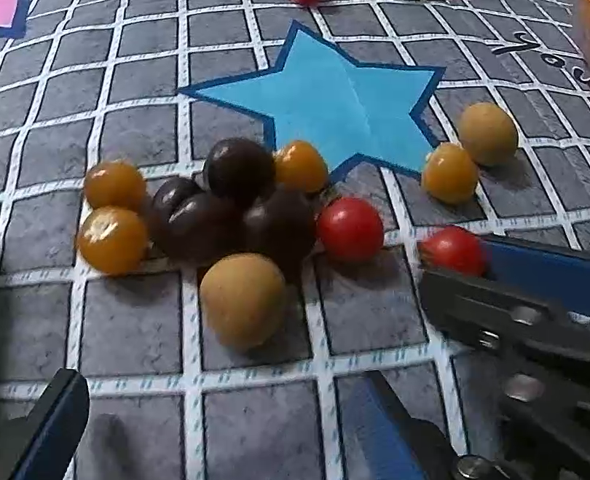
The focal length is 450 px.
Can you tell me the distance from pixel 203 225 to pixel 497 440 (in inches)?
4.53

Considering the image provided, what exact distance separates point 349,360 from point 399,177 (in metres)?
0.077

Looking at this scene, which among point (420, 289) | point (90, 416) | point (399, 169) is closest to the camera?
point (90, 416)

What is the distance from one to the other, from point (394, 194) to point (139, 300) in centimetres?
10.0

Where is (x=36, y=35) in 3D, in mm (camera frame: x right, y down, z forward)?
(-158, -134, 230)

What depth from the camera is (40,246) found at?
147 mm

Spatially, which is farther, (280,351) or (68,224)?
(68,224)

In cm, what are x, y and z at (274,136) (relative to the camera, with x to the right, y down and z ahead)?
(-0.8, -4.2, 18.1)

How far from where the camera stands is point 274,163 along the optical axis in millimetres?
154

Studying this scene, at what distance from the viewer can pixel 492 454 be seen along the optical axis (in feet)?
0.385

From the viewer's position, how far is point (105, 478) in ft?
0.350

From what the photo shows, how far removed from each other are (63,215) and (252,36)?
0.140 m

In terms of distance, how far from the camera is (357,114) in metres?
0.192

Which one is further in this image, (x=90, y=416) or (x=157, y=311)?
(x=157, y=311)

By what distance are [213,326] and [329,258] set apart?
48 mm

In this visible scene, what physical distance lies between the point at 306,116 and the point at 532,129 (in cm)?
11.5

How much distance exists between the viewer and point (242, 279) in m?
0.122

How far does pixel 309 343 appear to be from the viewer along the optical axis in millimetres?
135

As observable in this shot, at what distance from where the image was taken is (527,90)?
0.708 feet

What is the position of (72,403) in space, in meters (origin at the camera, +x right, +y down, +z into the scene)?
(-0.052, 0.039, 0.092)

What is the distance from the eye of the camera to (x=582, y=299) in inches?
4.53

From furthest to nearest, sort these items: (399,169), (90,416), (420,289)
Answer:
(399,169), (420,289), (90,416)

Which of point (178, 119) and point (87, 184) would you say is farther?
point (178, 119)
